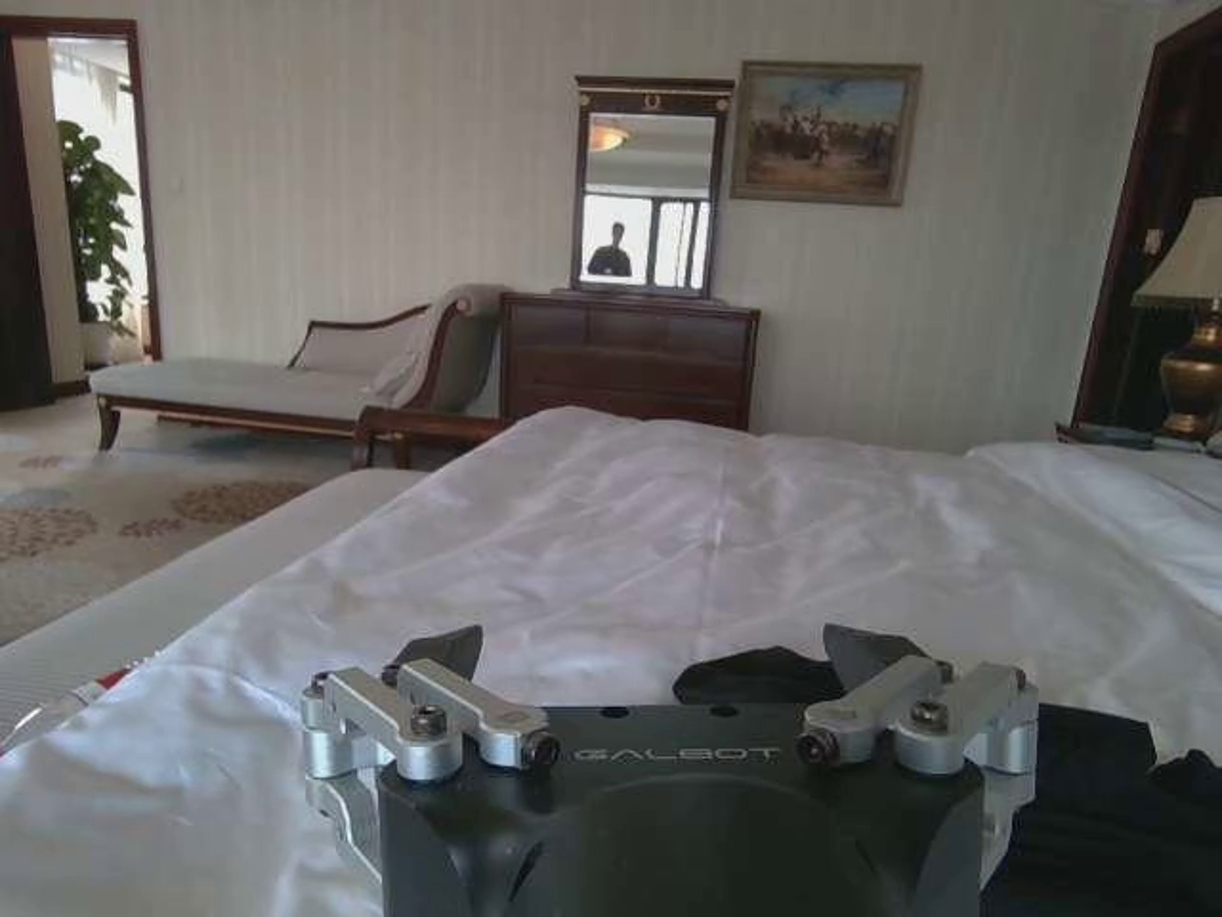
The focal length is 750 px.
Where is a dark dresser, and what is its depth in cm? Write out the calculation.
Pixel: (629, 356)
Edges: (504, 355), (754, 364)
Span in pixels = sqrt((754 - 504)^2 + (364 - 355)^2) = 250 px
True span ≈ 112.7 cm
Depth = focal length * true span / span in pixels = 750 * 112.7 / 250 = 338.1 cm
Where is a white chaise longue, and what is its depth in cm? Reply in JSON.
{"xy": [289, 373], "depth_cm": 379.3}
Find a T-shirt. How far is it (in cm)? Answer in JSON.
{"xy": [1108, 805], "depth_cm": 51.3}
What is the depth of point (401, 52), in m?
3.657
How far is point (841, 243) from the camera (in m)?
3.588
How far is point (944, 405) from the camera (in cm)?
368.5
